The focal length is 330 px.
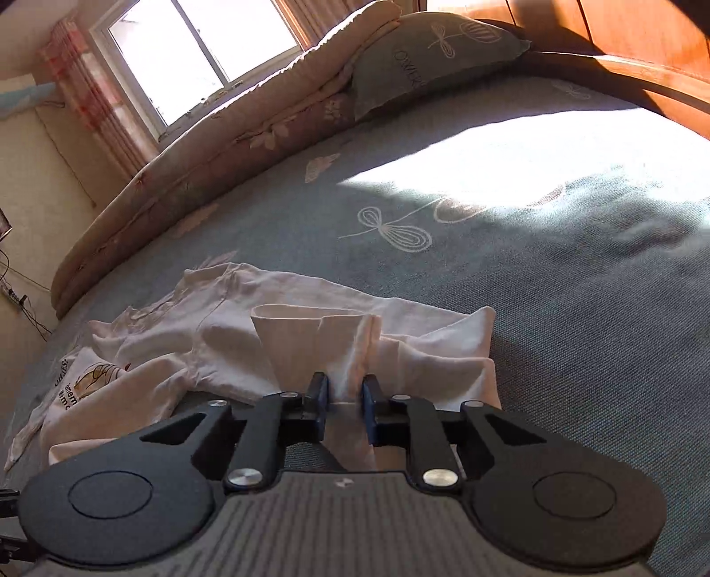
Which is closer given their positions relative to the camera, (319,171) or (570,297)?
(570,297)

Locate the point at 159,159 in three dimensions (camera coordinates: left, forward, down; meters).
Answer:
(0.557, 0.827, -0.447)

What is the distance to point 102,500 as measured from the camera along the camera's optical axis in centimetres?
4.0

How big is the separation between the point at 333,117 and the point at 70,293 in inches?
52.72

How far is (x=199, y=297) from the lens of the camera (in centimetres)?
38.9

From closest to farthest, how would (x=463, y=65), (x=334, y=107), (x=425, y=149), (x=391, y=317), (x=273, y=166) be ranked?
(x=391, y=317) < (x=425, y=149) < (x=463, y=65) < (x=334, y=107) < (x=273, y=166)

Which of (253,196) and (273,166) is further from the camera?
(273,166)

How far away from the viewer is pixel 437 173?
0.346m

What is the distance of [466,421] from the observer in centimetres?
7.8

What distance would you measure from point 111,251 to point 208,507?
1277 millimetres

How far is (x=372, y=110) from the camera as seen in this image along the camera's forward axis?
596 millimetres

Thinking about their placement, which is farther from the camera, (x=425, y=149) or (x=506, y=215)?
(x=425, y=149)

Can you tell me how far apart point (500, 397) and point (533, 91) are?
0.574 meters

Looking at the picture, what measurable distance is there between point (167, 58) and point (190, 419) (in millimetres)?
2939

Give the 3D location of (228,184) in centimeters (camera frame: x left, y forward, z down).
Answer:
(32.0, 84.5, -33.9)

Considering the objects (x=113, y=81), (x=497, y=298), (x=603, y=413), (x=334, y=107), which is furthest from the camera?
(x=113, y=81)

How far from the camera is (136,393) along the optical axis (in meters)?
0.268

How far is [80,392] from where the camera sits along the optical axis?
317 millimetres

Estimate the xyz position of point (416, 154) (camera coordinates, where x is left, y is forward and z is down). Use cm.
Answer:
(-10.0, 41.1, -20.6)

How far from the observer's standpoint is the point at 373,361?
0.447 ft

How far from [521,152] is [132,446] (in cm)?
39.4

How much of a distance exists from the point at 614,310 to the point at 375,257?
0.193 metres

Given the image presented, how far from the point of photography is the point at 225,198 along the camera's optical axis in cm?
78.7
